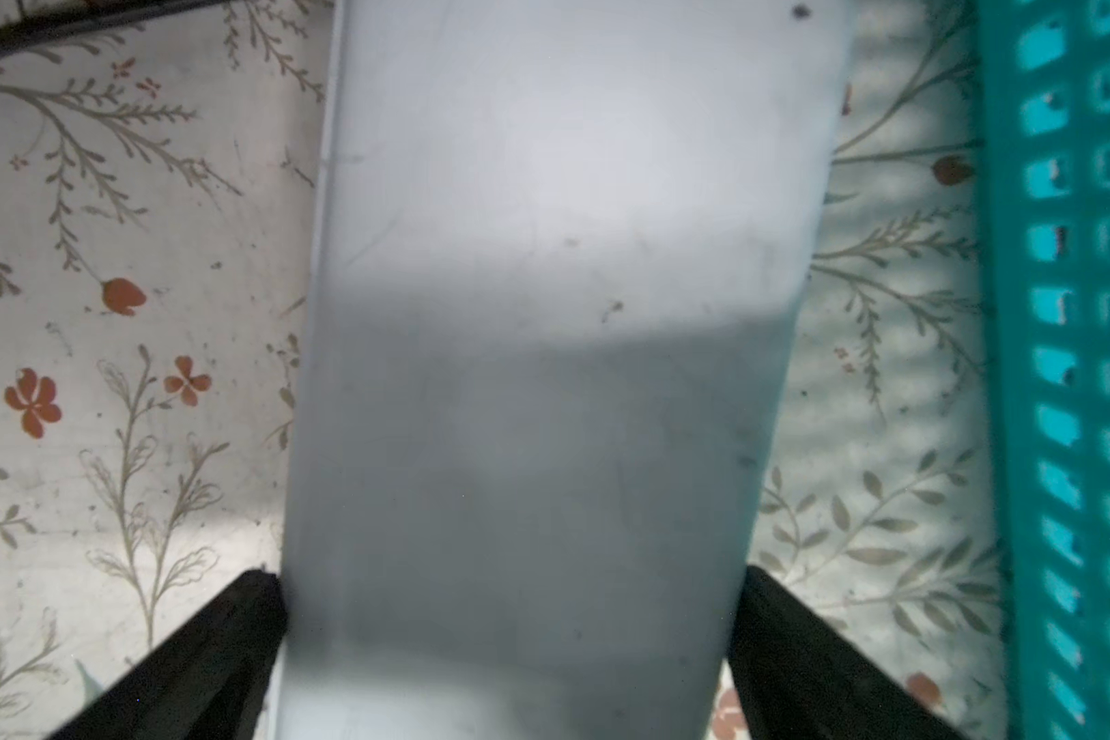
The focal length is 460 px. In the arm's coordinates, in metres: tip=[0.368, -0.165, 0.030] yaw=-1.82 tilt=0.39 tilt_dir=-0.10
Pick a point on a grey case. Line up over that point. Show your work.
Grey case: pixel (549, 240)
Where the gripper would land: (494, 586)
Error right in the image ≈ 0.010 m
Error up in the image ≈ 0.066 m
Image right, in the arm's axes = (cos(yaw), sin(yaw)) = (cos(-1.82), sin(-1.82)) = (-0.247, -0.969)
Image up, in the arm's axes = (-sin(yaw), cos(yaw)) = (0.969, -0.247)
Move = error right · image right + error up · image up = 0.010 · (-0.247, -0.969) + 0.066 · (0.969, -0.247) = (0.061, -0.026) m
Target = tip + move = (0.368, -0.165) + (0.061, -0.026) = (0.429, -0.191) m
Distance to move = √(0.061² + (-0.026)²) = 0.066 m
Lined up before the move (within 0.02 m)? 0.066 ≥ 0.02, so no
